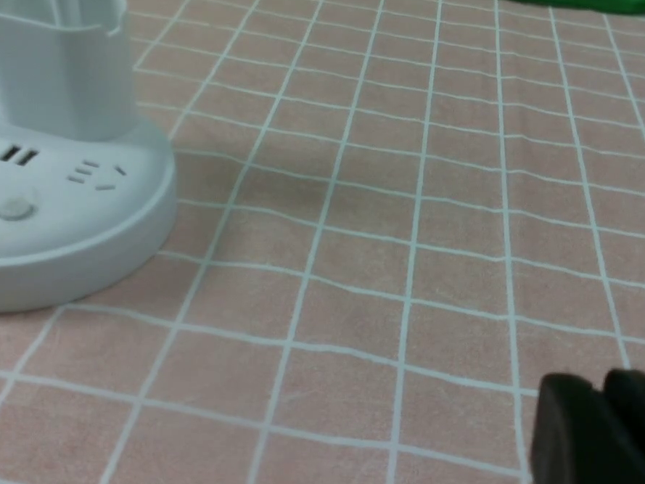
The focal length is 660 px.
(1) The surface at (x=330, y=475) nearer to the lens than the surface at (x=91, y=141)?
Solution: Yes
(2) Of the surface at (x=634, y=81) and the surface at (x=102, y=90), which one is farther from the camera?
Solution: surface at (x=634, y=81)
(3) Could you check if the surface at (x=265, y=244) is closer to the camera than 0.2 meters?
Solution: No
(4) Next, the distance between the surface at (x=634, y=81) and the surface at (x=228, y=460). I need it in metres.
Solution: 0.415
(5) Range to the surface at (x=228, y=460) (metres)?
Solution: 0.236
